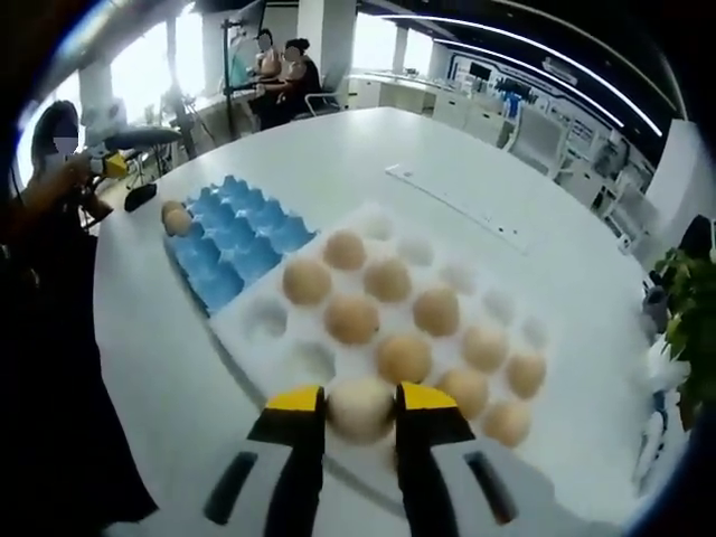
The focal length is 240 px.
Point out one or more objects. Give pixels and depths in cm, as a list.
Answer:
- pale egg (359, 404): 9.5 cm
- blue egg tray (229, 255): 21.3 cm
- white tray (255, 327): 17.7 cm

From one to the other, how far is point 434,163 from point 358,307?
438mm

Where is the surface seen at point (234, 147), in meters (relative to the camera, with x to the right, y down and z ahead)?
(-0.343, -0.349, 0.497)

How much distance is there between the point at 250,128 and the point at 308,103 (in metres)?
0.59

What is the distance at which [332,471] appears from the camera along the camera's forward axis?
13.7 centimetres

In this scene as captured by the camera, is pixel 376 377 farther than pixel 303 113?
No

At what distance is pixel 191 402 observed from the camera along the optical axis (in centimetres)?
15.2

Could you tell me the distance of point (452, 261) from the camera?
9.51 inches

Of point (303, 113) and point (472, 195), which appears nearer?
point (472, 195)

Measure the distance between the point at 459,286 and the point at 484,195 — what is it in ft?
0.99

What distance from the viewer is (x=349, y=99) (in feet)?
9.45

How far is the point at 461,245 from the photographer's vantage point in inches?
12.04

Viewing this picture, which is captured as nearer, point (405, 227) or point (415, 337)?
point (415, 337)

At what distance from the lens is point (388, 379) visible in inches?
6.26

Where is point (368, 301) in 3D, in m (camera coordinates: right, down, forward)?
(0.006, 0.021, 0.195)

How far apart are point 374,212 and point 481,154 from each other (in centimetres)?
55.3

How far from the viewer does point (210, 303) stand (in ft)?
0.62

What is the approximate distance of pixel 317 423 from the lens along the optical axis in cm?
7.2
